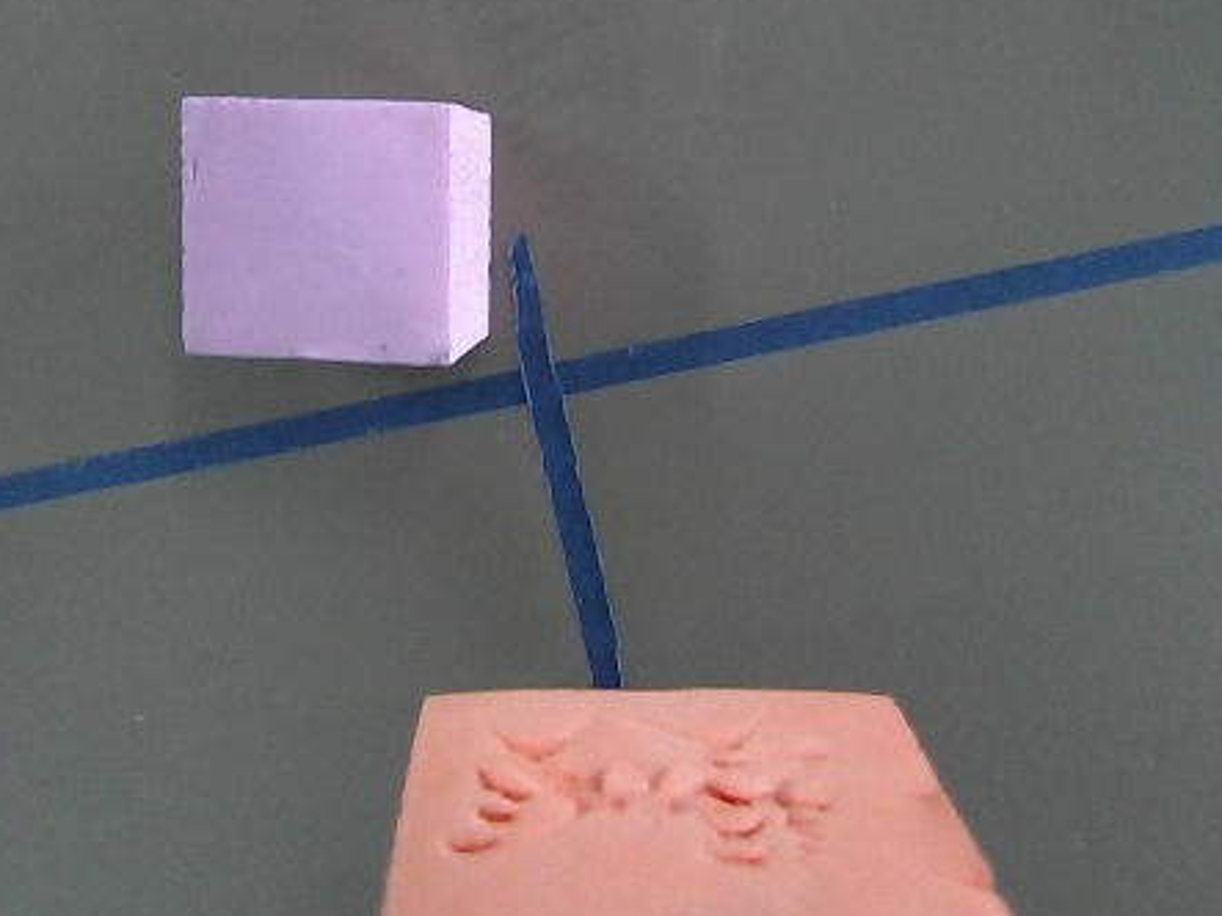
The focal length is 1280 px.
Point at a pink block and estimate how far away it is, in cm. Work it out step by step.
Position in the image: (337, 238)
Edge pixels: (332, 356), (338, 99)
Size in pixels = √((338 − 332)² + (356 − 99)²) = 257 px
Actual size ≈ 5.7 cm
Distance from the camera = focal length × actual size / size in pixels = 1280 × 5.7 / 257 = 28.4 cm
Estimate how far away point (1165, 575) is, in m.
0.335
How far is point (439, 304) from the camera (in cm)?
28.5
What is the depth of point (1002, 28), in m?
0.329
